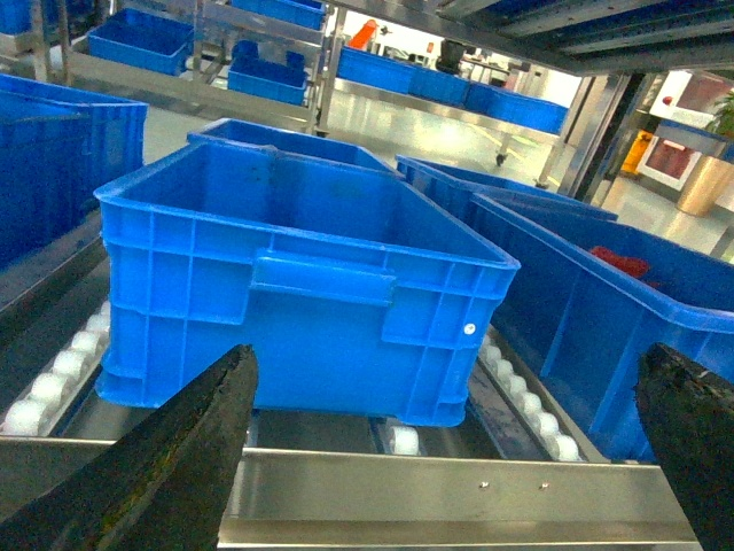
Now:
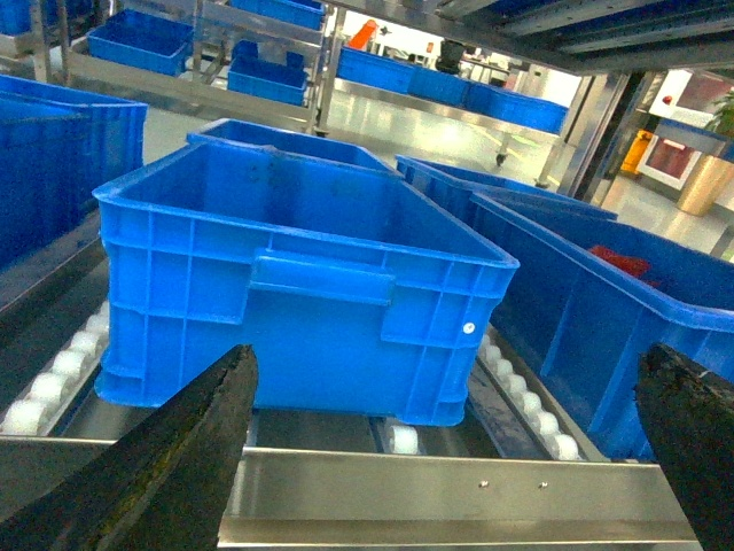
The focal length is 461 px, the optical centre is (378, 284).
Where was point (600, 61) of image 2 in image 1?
[601, 62]
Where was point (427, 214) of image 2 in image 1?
[427, 214]
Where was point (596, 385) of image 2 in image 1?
[597, 386]
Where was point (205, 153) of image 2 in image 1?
[206, 153]
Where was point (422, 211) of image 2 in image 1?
[423, 212]
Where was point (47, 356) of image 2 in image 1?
[47, 356]
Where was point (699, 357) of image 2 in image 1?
[699, 358]
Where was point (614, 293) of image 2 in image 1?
[614, 294]
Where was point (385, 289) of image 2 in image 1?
[386, 290]
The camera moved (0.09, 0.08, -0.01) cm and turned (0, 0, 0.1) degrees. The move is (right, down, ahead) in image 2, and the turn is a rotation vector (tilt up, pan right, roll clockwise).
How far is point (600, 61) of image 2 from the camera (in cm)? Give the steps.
Match in image 1: (601, 62)
Lens distortion: small
Corrected for the turn = (601, 62) rotated by (0, 0, -0.1) degrees = (601, 62)
Disparity in x = 601 - 600 = 1 px, too small to triangulate
Depth ≈ 103.8 cm
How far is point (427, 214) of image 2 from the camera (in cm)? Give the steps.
Match in image 1: (427, 214)
Lens distortion: small
Corrected for the turn = (427, 214) rotated by (0, 0, -0.1) degrees = (427, 214)
Disparity in x = 427 - 427 = 0 px, too small to triangulate
Depth ≈ 59.3 cm
